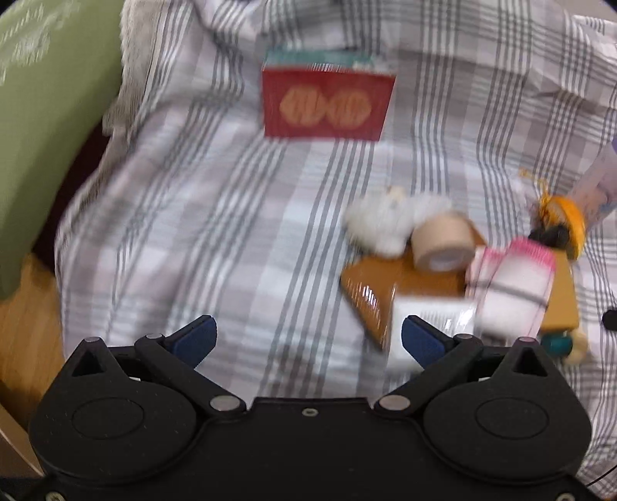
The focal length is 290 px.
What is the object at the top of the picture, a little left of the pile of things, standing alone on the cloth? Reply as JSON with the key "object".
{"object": "red box"}
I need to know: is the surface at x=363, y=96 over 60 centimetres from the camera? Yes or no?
no
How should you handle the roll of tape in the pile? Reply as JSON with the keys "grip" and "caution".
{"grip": "hold it gently by its outer sides", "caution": "lift it straight up so the items around it are not disturbed"}
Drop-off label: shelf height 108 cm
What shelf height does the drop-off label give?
108 cm
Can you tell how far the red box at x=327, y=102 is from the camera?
28.0 centimetres
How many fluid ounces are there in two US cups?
Two US cups hold 16 US fluid ounces.
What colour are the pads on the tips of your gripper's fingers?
Dark blue
